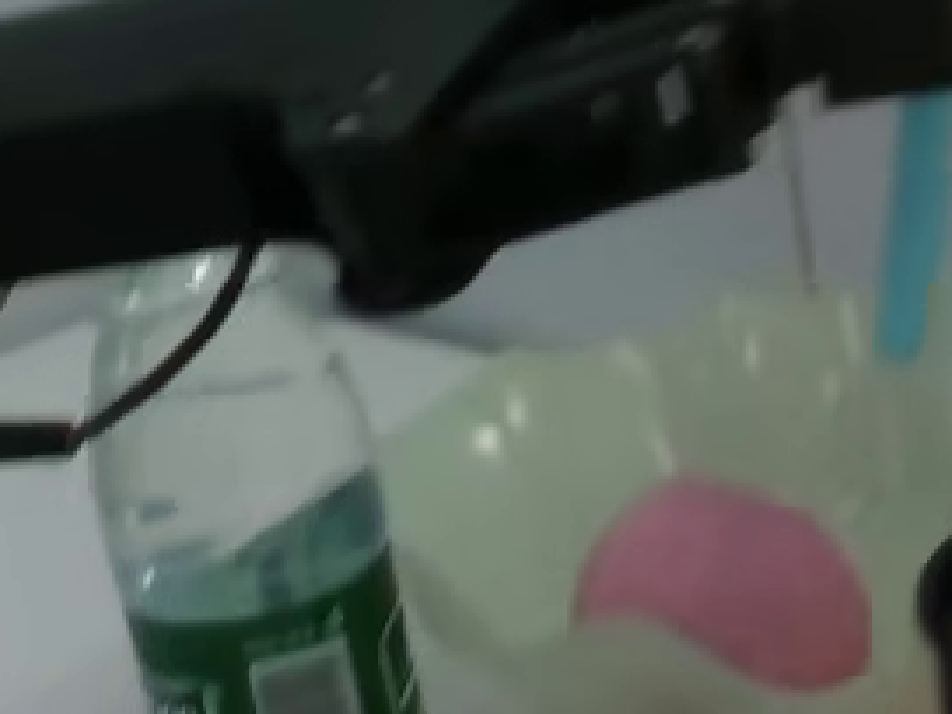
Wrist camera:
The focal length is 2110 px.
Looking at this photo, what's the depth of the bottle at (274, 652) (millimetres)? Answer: 436mm.
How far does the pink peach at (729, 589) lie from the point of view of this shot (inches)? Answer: 18.3in.
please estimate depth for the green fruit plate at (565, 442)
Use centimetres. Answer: 59.7cm.
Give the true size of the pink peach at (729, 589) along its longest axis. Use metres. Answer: 0.060m.
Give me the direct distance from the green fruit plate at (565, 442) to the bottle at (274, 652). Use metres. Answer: 0.187m.
